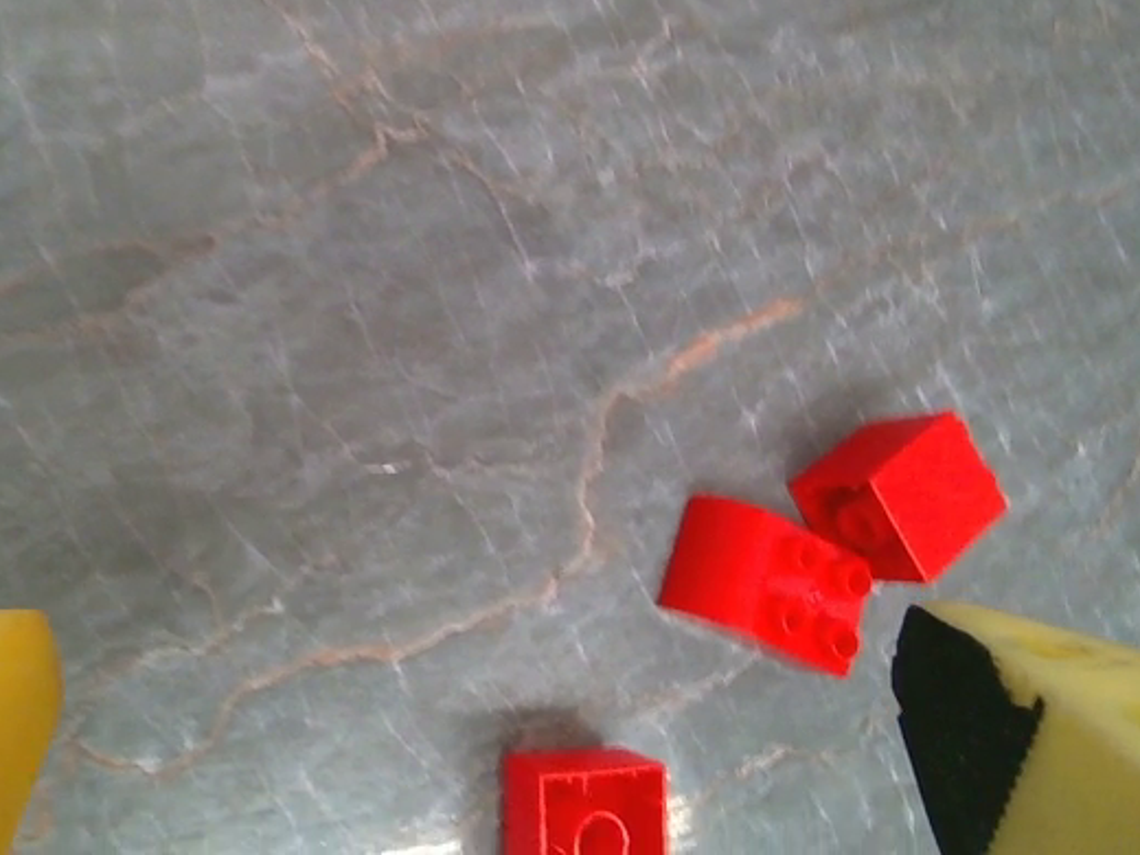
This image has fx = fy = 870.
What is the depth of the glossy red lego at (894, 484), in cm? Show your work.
True size ≈ 4.3 cm
Edges: (855, 432), (952, 560)
Size in the image = √((952 − 855)² + (560 − 432)²) = 161 px
Depth = focal length × true size / size in the image = 870 × 4.3 / 161 = 23.2 cm
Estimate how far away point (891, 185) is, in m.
0.291
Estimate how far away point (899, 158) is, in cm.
29.5
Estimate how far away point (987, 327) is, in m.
0.291
